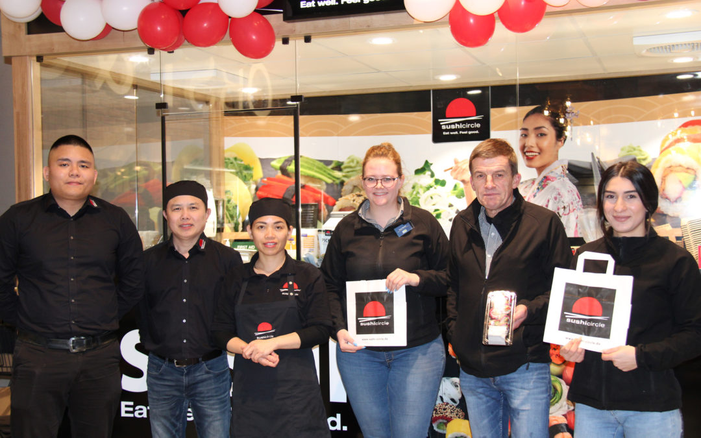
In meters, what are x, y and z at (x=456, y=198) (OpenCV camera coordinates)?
(0.90, -0.18, 4.73)

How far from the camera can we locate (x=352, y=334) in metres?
2.61

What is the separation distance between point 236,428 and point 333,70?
11.3 feet

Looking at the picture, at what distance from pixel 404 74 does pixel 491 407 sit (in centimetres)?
317

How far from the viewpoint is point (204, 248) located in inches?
111

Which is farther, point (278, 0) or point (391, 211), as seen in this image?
point (278, 0)

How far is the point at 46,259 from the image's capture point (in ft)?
8.84

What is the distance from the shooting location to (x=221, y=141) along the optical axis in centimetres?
484

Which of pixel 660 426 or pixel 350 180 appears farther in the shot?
pixel 350 180

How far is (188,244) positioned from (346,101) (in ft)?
8.75

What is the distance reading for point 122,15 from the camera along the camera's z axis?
3.99 m

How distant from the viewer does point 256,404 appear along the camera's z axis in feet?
7.97

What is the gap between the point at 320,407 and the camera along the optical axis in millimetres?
2512

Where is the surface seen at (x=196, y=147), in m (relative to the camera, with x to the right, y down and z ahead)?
(-1.35, -0.63, 4.91)

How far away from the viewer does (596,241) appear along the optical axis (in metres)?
2.26

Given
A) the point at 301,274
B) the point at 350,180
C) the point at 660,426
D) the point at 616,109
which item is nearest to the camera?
the point at 660,426

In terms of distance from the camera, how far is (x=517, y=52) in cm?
411

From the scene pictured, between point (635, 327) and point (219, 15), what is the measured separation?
3.21 m

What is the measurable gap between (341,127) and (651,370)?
3508mm

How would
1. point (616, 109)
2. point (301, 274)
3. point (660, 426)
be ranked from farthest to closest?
point (616, 109) → point (301, 274) → point (660, 426)

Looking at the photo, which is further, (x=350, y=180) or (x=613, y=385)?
(x=350, y=180)

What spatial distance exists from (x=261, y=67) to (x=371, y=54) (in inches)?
40.4

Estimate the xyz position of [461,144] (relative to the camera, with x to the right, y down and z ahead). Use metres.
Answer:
(0.89, -0.60, 4.48)
